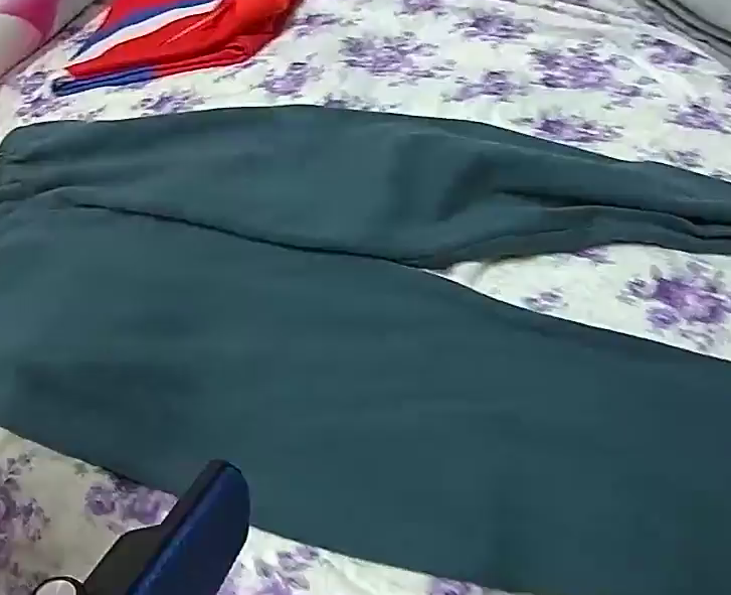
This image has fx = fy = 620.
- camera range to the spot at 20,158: 45.1 cm.
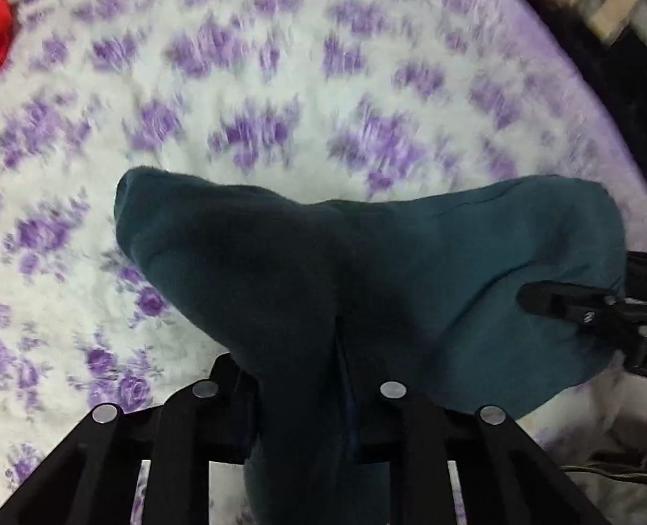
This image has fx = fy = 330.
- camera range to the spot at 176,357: 15.1 cm.
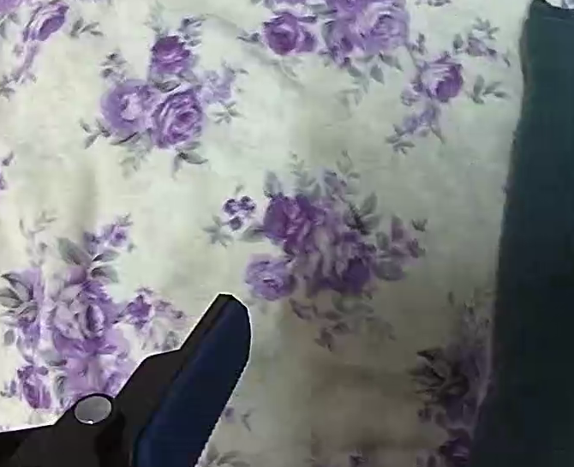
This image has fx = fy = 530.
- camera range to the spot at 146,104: 18.6 cm.
